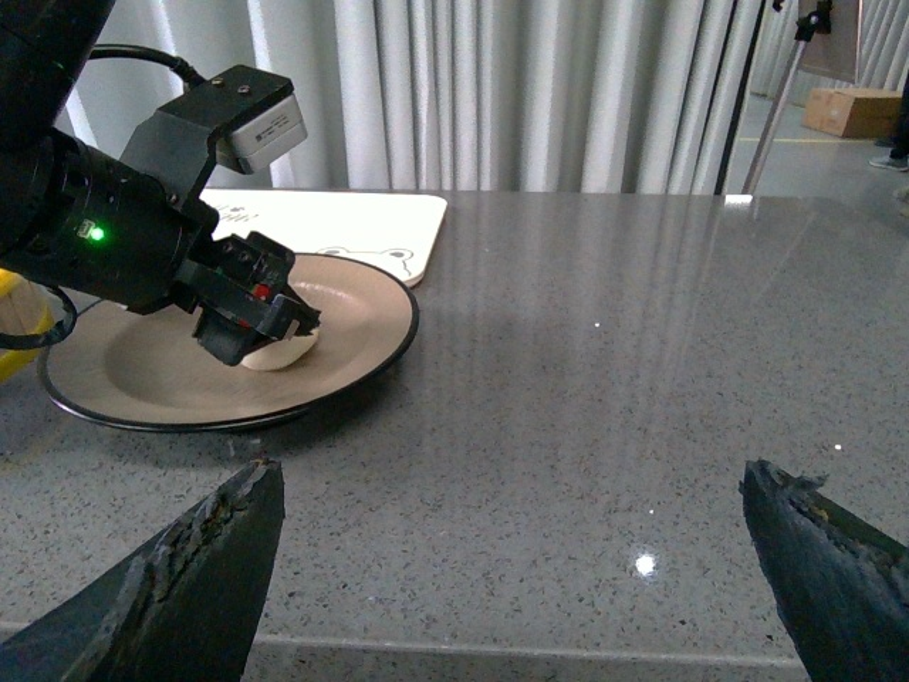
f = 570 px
The sideways correction needed to align the end effector with the plate at (137, 372) is 8.0 inches to the left.
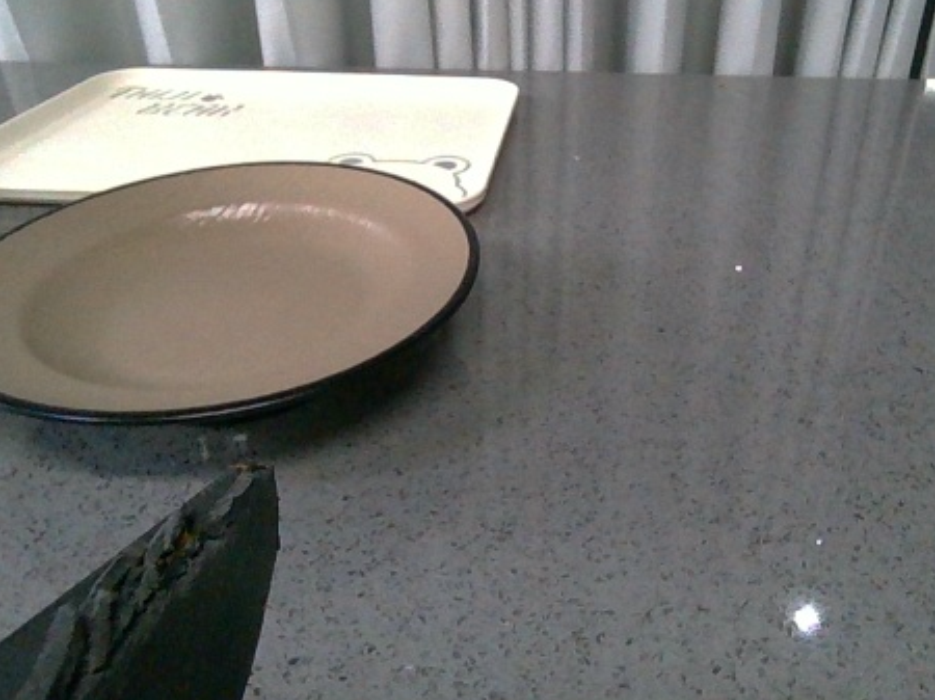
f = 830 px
The sideways correction needed to align the end effector with the plate at (217, 291) is 6.2 inches to the left.
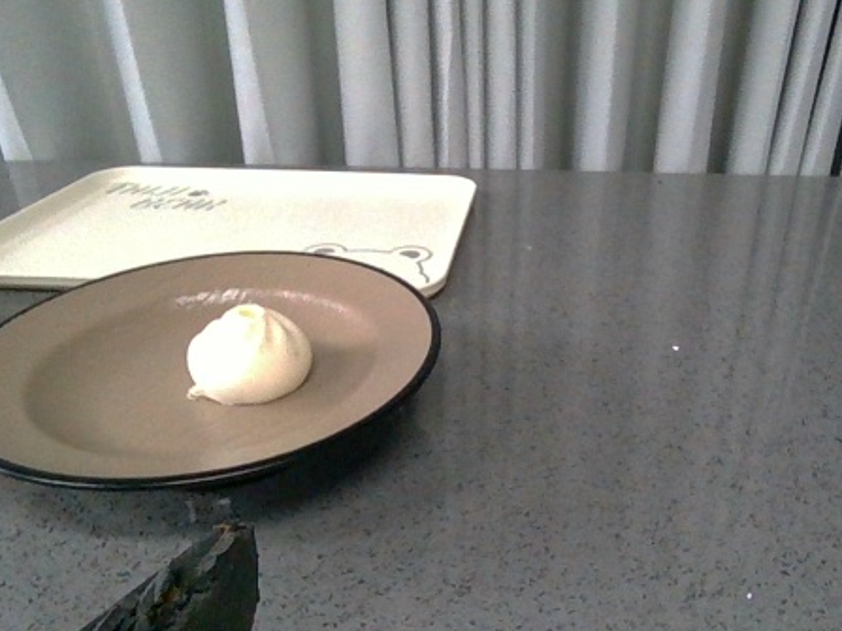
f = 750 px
The sideways correction needed to align the end effector with the plate at (66, 396) is 8.1 inches to the left.
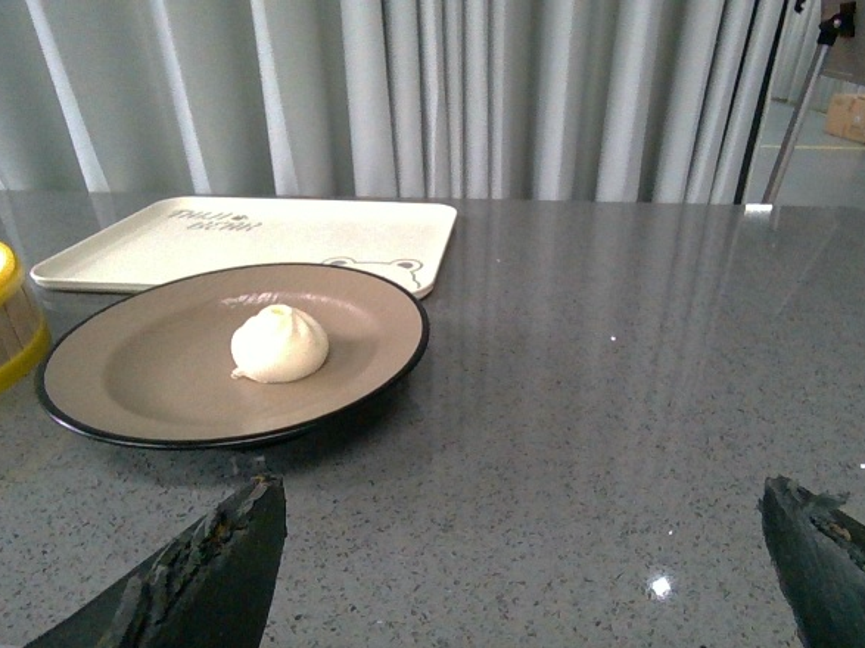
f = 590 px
The sideways correction needed to align the end effector with the plate at (136, 376) is 8.1 inches to the left.
